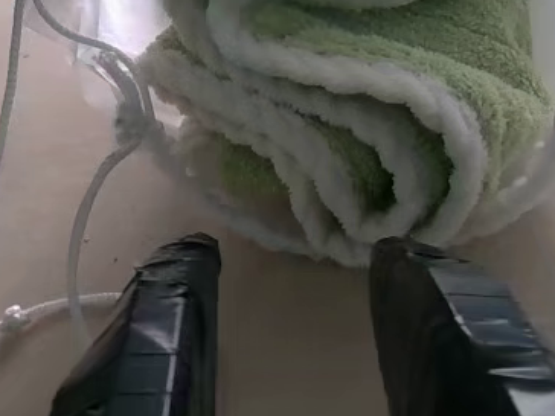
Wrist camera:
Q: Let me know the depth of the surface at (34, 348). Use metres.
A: 0.185 metres from the camera.
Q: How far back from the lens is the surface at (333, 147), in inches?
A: 5.6 inches or so.
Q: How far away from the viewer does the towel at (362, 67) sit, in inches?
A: Its depth is about 5.1 inches.
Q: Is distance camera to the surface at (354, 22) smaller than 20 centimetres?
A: Yes.
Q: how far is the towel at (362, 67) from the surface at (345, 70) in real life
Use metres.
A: My estimate is 0.004 metres.
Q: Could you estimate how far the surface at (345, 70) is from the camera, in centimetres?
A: I'd estimate 13.1 centimetres.
